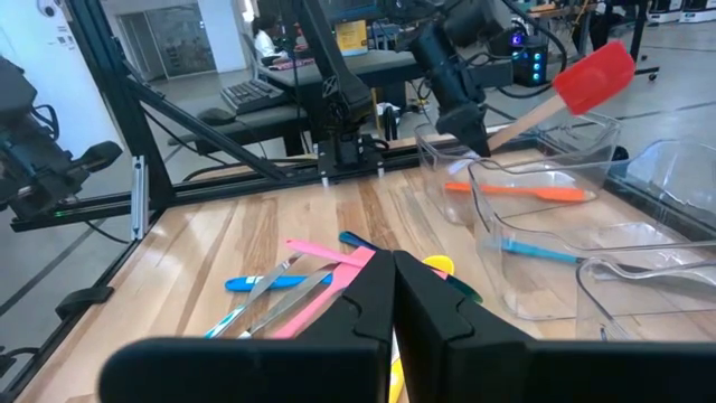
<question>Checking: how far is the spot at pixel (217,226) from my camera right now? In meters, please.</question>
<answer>0.59 m</answer>
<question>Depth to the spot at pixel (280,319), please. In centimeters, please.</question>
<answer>39 cm</answer>
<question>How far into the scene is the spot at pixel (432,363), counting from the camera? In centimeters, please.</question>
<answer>7 cm</answer>
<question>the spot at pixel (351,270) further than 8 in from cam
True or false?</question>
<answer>true</answer>
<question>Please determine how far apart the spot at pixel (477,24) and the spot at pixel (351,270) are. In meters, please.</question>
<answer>0.34 m</answer>
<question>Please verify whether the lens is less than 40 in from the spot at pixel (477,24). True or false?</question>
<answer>true</answer>
